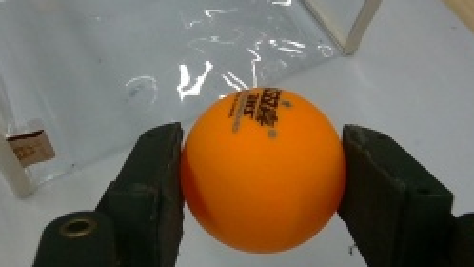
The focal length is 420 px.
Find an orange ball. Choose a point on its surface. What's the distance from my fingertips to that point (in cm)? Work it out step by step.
Where the fingertips would meet: at (260, 157), depth ≈ 11.2 cm
Orange ball: at (263, 163), depth ≈ 7.2 cm
Forward = object depth − fingertip depth = 7.2 − 11.2 = -4.0 cm
Right of the fingertips ≈ -0.3 cm
Down from the fingertips ≈ -0.1 cm
Straight-line distance = √(forward² + right² + down²) = √((-4.0)² + (-0.3)² + (-0.1)²) = 4.0 cm
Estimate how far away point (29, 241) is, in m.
0.232
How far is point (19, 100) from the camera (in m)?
0.269
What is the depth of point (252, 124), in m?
0.074
